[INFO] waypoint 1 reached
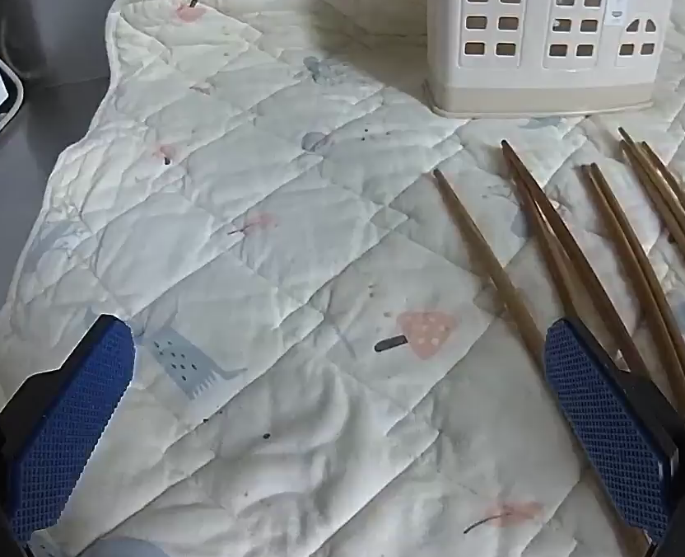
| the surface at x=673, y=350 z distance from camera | 0.20 m |
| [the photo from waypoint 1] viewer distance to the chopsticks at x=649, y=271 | 0.23 m |
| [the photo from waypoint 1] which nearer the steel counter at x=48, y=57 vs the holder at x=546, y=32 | the holder |
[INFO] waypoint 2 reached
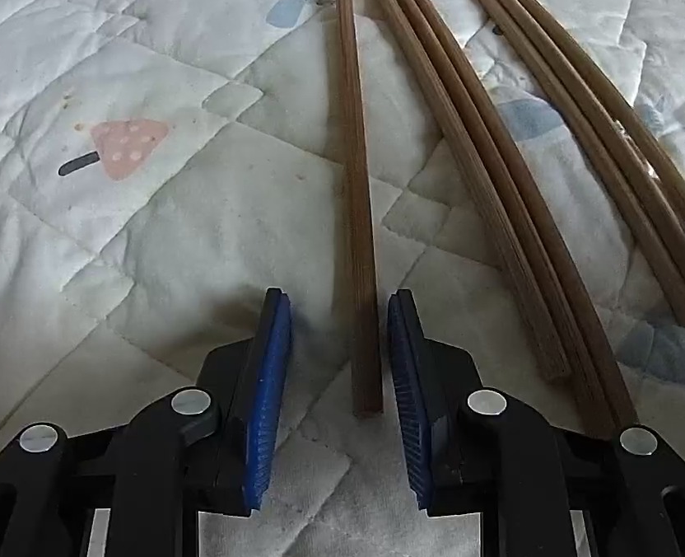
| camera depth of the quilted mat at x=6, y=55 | 0.17 m |
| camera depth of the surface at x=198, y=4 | 0.19 m |
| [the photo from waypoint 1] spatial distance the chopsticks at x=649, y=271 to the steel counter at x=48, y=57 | 0.57 m |
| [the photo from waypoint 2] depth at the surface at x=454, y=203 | 0.15 m |
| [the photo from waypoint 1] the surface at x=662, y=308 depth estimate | 0.22 m |
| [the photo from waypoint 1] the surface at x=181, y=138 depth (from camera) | 0.35 m |
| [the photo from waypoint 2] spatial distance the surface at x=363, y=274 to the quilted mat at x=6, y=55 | 0.18 m |
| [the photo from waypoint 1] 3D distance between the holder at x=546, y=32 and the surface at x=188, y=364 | 0.30 m |
